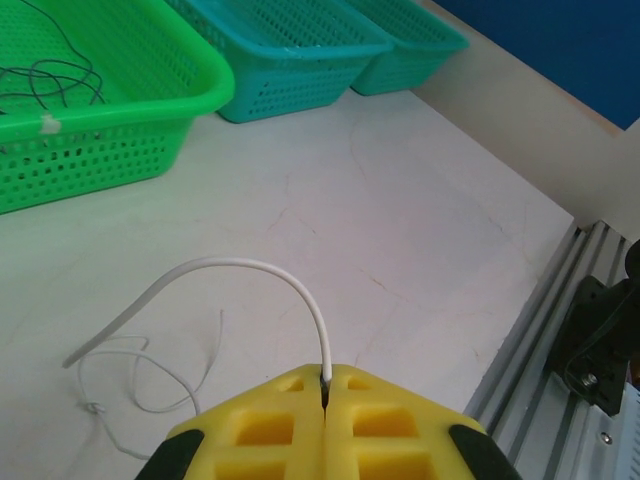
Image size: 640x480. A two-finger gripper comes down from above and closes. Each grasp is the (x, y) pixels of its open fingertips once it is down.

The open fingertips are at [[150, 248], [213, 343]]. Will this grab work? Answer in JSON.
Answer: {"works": true}

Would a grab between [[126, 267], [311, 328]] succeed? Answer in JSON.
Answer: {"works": true}

